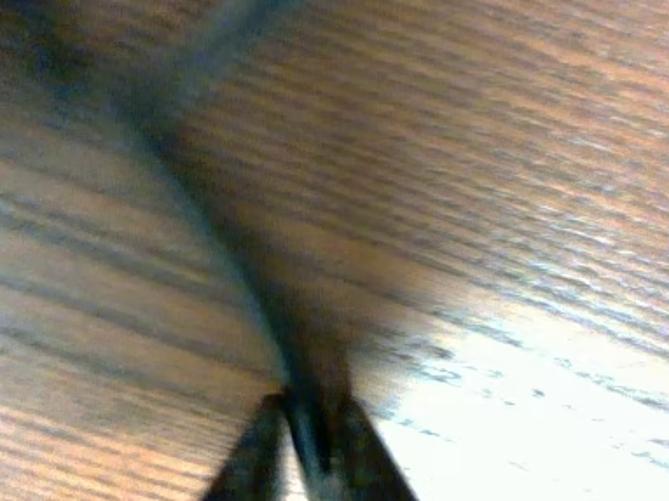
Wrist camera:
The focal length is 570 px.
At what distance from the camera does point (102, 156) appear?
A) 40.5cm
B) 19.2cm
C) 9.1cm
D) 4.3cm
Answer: C
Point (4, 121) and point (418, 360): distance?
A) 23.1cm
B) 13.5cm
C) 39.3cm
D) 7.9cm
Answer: D
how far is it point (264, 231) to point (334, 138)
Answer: 1.9cm
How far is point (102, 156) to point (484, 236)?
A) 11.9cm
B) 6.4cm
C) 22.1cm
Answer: B
